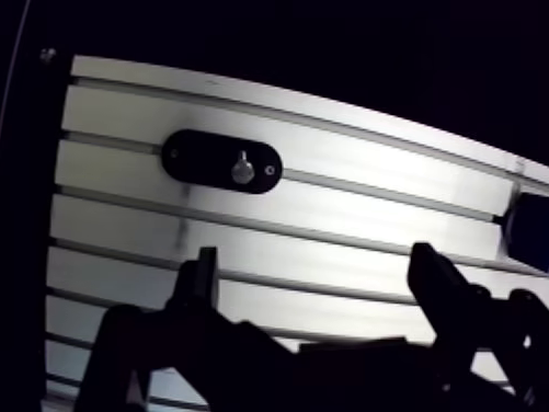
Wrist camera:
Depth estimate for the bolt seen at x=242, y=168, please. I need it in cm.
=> 31.3
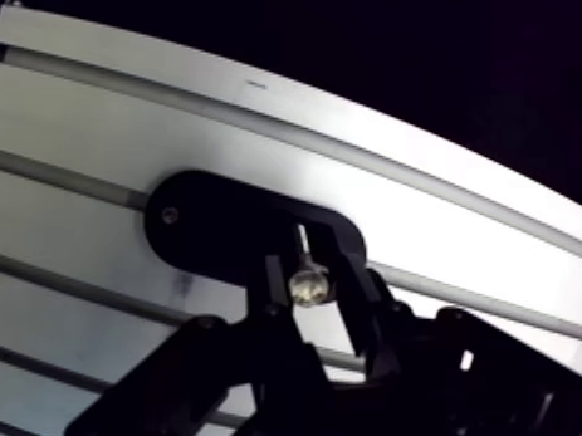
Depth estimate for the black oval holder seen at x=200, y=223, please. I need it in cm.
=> 20.9
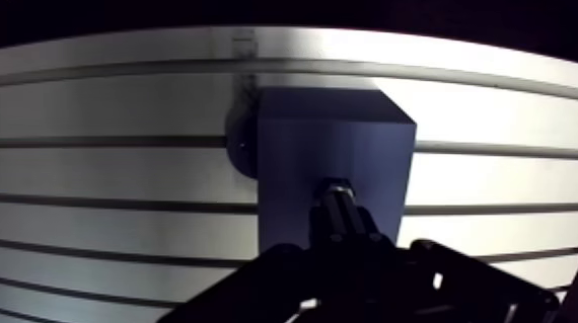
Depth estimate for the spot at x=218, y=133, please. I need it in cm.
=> 24.7
